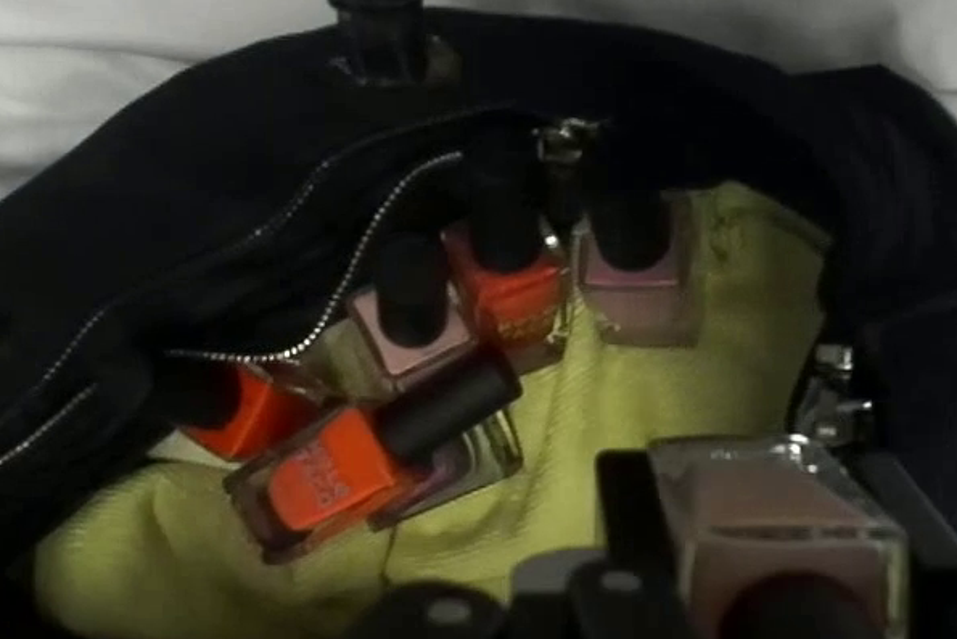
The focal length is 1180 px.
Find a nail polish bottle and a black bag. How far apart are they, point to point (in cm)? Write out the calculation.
Nail polish bottle: at (348, 467), depth ~ 28.9 cm
Black bag: at (169, 247), depth ~ 26.4 cm
Offset across the image ~ 6.3 cm
Depth offset = 28.9 - 26.4 = 2.5 cm
Distance = sqrt(offset across the image**2 + depth offset**2) = sqrt(6.3**2 + 2.5**2) = 6.8 cm
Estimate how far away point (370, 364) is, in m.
0.30
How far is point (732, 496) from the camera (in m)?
0.16
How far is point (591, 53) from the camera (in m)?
0.23
